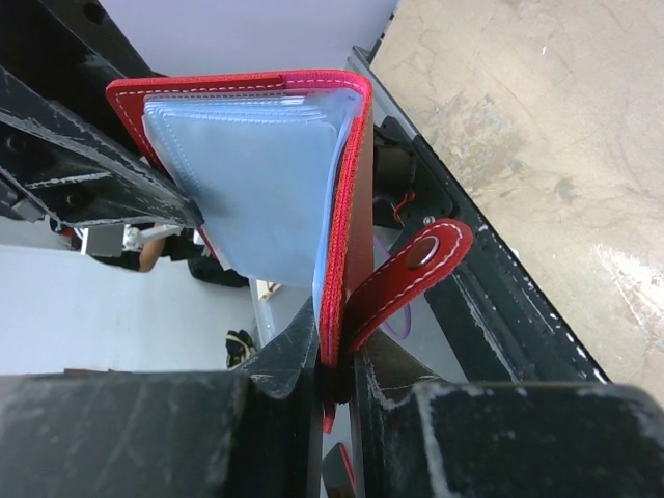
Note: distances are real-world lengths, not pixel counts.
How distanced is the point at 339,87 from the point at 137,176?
8.1cm

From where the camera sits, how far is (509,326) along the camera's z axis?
1.192 feet

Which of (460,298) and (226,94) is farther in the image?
(460,298)

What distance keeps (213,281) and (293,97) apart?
299.9 cm

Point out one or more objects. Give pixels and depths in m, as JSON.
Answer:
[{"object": "small red strap", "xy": [415, 265], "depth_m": 0.095}, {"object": "light blue pockets", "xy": [239, 176], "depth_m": 0.141}]

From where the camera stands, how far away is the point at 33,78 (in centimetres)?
15.2

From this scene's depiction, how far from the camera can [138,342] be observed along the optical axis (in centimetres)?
248.3

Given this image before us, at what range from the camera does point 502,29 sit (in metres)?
0.408

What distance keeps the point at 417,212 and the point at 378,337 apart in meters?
0.397

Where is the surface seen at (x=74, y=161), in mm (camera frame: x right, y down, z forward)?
(-107, -38, 163)

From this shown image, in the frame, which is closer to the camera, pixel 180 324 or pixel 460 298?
pixel 460 298

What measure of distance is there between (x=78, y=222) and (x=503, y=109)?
0.375m

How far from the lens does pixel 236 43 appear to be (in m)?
0.604

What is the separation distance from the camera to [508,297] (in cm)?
36.8

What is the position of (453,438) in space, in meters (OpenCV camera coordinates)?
(0.009, 0.014, 0.030)

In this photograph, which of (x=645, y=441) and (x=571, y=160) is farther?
(x=571, y=160)

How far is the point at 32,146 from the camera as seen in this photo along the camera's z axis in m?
0.164

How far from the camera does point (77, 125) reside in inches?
5.49
